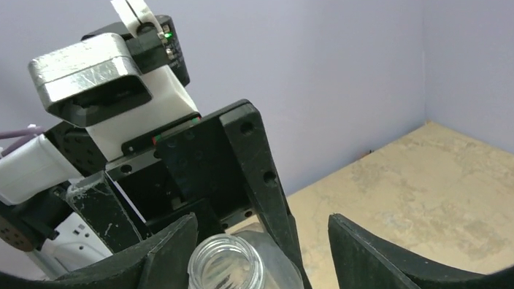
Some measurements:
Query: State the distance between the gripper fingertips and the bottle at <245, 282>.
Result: 2.7 cm
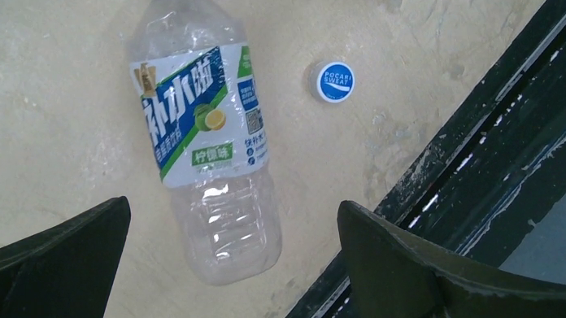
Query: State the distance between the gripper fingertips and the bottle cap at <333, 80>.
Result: 13.7 cm
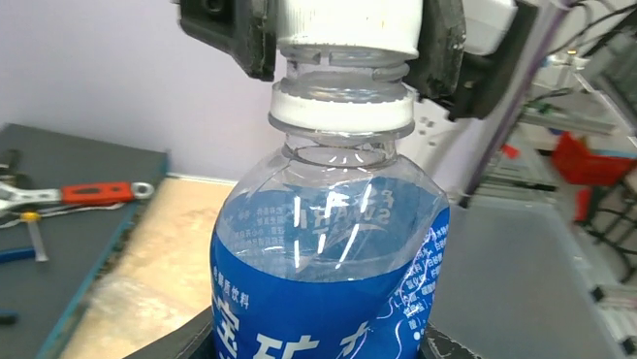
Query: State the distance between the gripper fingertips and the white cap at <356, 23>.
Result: 9.7 cm
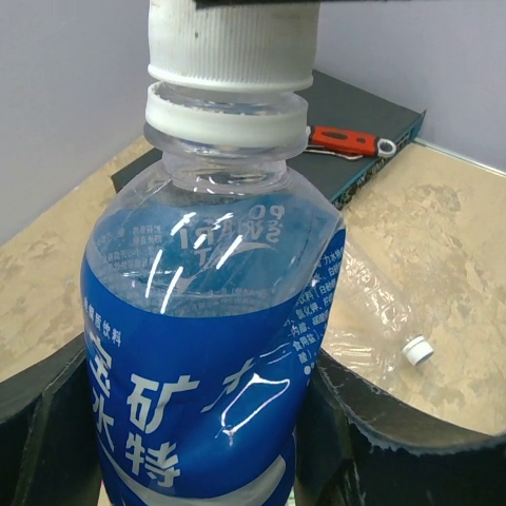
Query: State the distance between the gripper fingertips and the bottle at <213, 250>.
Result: 7.0 cm
